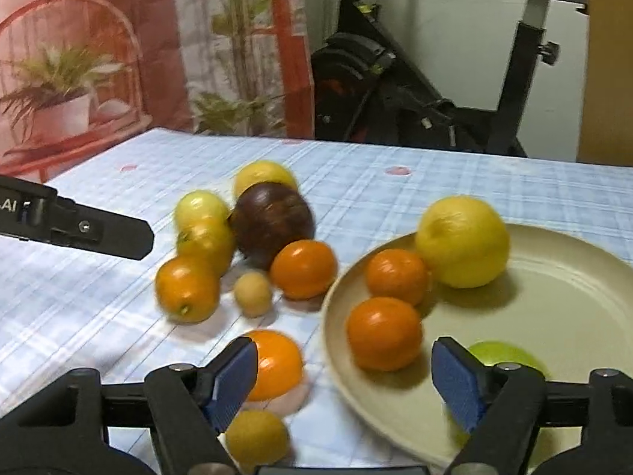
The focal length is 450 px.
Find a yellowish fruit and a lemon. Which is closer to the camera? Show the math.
Yellowish fruit: pixel (258, 437), depth ≈ 17.1 cm
Lemon: pixel (463, 241), depth ≈ 24.0 cm
Depths: 17.1 < 24.0
Closer: yellowish fruit
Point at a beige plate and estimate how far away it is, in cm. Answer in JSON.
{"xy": [586, 295], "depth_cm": 25.0}
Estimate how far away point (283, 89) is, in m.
1.244
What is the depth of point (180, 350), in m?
0.249
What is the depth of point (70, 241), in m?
0.156
